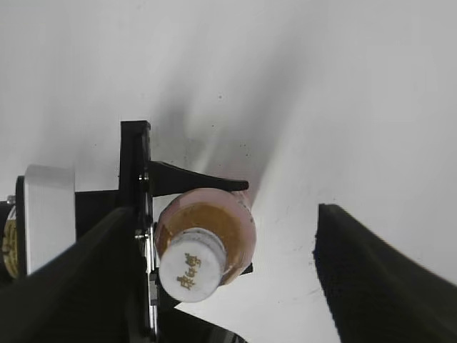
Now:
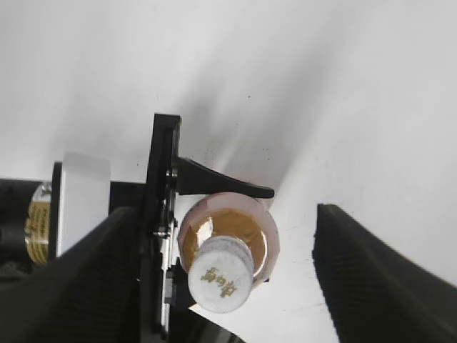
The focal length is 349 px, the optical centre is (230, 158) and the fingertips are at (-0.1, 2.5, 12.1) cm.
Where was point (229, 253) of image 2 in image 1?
[197, 243]
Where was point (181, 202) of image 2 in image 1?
[157, 204]
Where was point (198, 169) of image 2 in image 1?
[170, 170]
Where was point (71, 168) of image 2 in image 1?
[34, 181]
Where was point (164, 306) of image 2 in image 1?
[151, 309]
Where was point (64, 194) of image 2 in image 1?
[28, 207]
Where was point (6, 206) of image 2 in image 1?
out of view
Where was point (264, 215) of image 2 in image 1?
[237, 205]
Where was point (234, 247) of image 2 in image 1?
[203, 237]
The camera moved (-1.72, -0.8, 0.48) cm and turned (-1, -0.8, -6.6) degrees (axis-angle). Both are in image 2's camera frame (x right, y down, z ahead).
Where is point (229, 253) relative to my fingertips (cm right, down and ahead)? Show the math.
In image 1: (197, 243)
Lens distortion: small
With the camera's turn undone = (197, 243) rotated by (1, 0.8, 6.6) degrees = (193, 232)
Shift in x = 193 - 229 = -36 px
Pixels from centre = 193 - 230 = -37 px
Depth = (focal length * move right - pixels from centre * move ahead) / shift = (349 * (-1.72) - (-37) * 0.48) / (-36) = (-600.28 - (-17.76)) / (-36) = -582.52 / (-36) = 16.2 cm
Right of the camera = (x - centre x) * depth / focal length = (229 - 230) * 16.2 / 349 = 0.0 cm
Down from the camera = (y - centre y) * depth / focal length = (253 - 158) * 16.2 / 349 = 4.4 cm
Offset = (right, down, depth) - fingertips = (0.0, 4.4, 16.2) - (-0.1, 2.5, 12.1) = (0.1, 1.9, 4.1) cm
Would the fingertips close on that exact spot? no
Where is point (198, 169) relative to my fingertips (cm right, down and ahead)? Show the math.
In image 1: (170, 170)
Lens distortion: small
With the camera's turn undone = (170, 170) rotated by (1, 0.8, 6.6) degrees = (174, 157)
Shift in x = 174 - 198 = -24 px
Pixels from centre = 174 - 230 = -56 px
Depth = (focal length * move right - pixels from centre * move ahead) / shift = (349 * (-1.72) - (-56) * 0.48) / (-24) = (-600.28 - (-26.88)) / (-24) = -573.4 / (-24) = 23.9 cm
Right of the camera = (x - centre x) * depth / focal length = (198 - 230) * 23.9 / 349 = -2.2 cm
Down from the camera = (y - centre y) * depth / focal length = (169 - 158) * 23.9 / 349 = 0.8 cm
Offset = (right, down, depth) - fingertips = (-2.2, 0.8, 23.9) - (-0.1, 2.5, 12.1) = (-2.1, -1.7, 11.8) cm
Would the fingertips close on that exact spot? no
